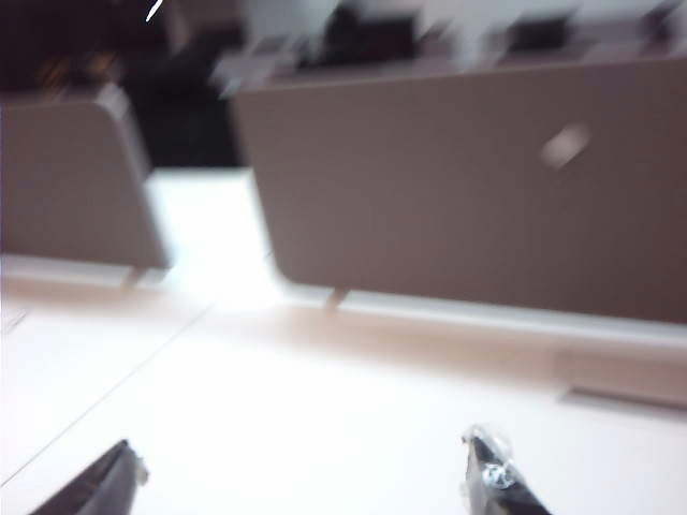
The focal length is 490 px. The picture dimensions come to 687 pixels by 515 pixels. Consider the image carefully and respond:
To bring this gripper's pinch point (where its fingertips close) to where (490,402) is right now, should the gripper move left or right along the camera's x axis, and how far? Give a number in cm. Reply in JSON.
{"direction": "right", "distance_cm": 15.8}

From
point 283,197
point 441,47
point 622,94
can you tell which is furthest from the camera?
point 441,47

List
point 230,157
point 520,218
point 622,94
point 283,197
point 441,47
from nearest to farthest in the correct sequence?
1. point 622,94
2. point 520,218
3. point 283,197
4. point 230,157
5. point 441,47

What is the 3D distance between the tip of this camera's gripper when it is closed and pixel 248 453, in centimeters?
43.7

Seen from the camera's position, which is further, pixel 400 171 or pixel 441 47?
pixel 441 47

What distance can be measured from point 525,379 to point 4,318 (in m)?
0.816

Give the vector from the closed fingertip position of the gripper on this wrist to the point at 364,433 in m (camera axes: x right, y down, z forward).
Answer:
(0.024, 0.145, 0.403)

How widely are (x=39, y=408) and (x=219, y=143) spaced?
65.91 inches

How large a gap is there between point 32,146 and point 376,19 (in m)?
2.876

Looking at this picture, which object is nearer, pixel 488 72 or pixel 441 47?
pixel 488 72

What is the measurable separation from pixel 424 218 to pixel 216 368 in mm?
328

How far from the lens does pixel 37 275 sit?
3.157 ft

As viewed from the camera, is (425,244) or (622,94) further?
(425,244)

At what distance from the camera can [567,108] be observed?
50.8 cm

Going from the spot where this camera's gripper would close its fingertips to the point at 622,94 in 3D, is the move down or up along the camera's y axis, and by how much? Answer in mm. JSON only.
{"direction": "up", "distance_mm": 197}

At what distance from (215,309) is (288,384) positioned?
0.238 meters

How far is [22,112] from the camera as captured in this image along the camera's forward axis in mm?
781

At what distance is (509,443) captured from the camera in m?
0.467

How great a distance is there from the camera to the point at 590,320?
2.077 feet

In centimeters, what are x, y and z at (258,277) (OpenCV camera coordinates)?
(-15.9, 3.7, 84.9)

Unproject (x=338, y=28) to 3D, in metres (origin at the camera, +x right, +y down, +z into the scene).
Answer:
(-0.072, -1.501, 3.233)

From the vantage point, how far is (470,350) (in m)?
0.604

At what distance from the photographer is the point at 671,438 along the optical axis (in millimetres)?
452

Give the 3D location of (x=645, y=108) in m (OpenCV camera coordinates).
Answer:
(0.291, -0.145, 0.482)

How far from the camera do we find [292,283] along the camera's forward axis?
0.761 meters

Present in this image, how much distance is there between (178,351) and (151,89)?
1.801 meters

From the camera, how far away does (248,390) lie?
581 mm
